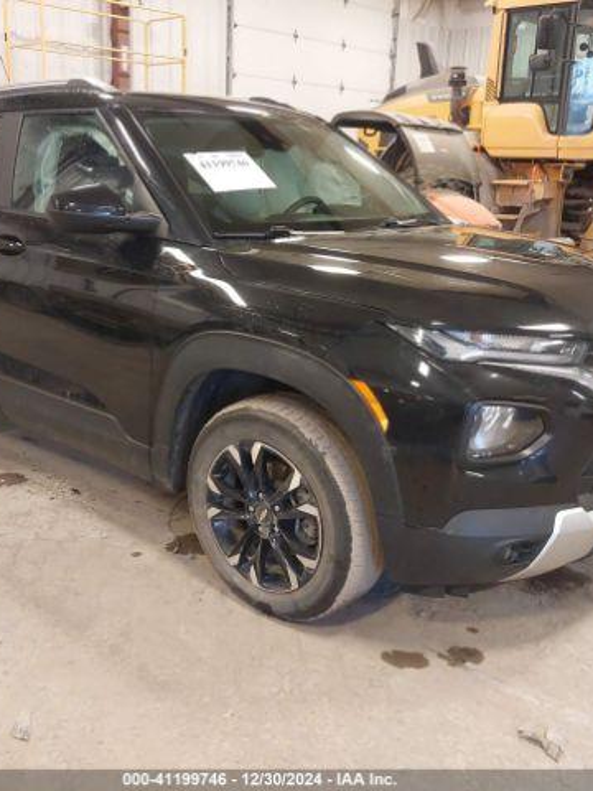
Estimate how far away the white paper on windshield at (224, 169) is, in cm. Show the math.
Endpoints: (183, 155), (276, 187)
Actual size ≈ 33.3 cm
Apparent size = √((276 − 183)² + (187 − 155)²) = 98 px
Focal length ≈ 780 px
Depth = focal length × actual size / apparent size = 780 × 33.3 / 98 = 265.0 cm
